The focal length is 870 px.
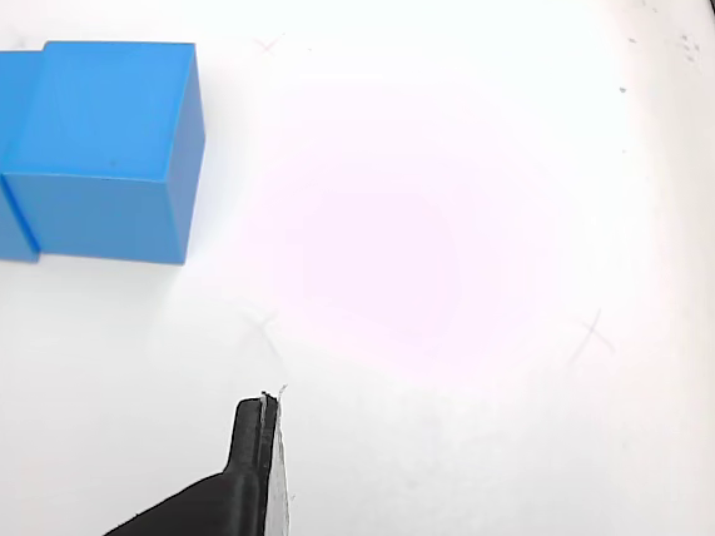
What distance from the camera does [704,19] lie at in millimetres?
346

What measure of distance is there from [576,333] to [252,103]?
0.452ft

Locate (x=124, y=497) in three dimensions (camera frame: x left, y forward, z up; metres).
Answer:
(0.069, 0.238, -0.068)

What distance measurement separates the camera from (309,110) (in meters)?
0.302

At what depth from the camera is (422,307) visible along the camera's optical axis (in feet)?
0.897

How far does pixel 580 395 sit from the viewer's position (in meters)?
0.265

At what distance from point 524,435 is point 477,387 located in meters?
0.021

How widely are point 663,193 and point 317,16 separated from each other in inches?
5.81

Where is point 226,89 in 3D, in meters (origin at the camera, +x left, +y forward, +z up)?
(0.047, 0.304, 0.065)

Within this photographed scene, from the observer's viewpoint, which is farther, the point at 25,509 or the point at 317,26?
the point at 317,26

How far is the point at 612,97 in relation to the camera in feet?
1.047

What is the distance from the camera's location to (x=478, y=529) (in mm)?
244

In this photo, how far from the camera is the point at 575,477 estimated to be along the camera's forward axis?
25.3cm

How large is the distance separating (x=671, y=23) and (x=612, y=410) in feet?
0.596

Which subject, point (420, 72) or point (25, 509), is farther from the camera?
point (420, 72)

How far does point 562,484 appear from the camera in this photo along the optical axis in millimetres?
252

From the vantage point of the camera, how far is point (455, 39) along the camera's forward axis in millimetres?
323

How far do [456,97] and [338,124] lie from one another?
0.046 meters

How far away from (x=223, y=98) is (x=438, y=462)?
0.485 ft

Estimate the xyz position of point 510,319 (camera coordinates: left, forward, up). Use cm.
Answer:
(-4.9, 27.4, -1.7)
